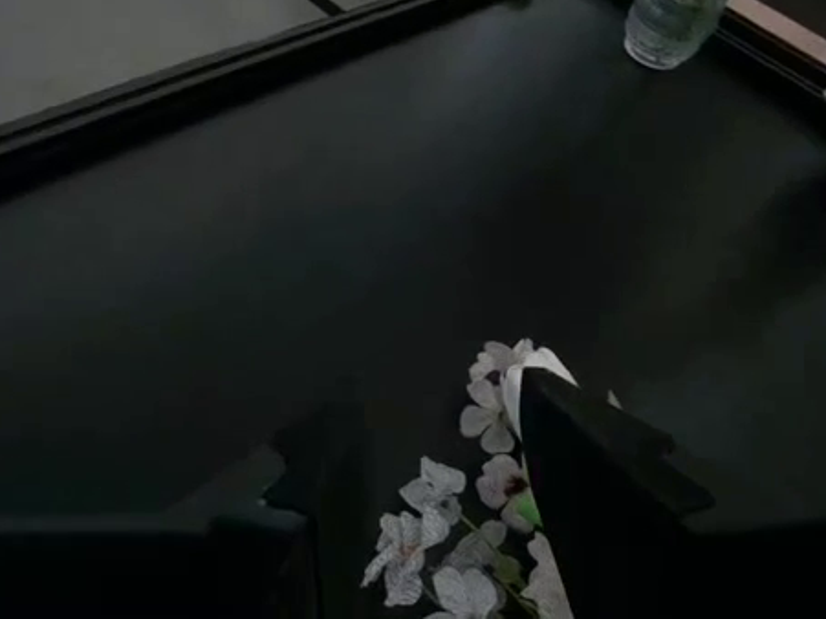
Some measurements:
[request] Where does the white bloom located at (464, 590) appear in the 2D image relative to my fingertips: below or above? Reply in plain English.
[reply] In the 2D image, the white bloom located at (464, 590) is below the fingertips.
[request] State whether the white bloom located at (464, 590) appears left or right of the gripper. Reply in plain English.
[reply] Confirmed: right.
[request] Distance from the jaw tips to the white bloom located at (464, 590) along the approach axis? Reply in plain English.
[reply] 3.2 inches along the approach axis.
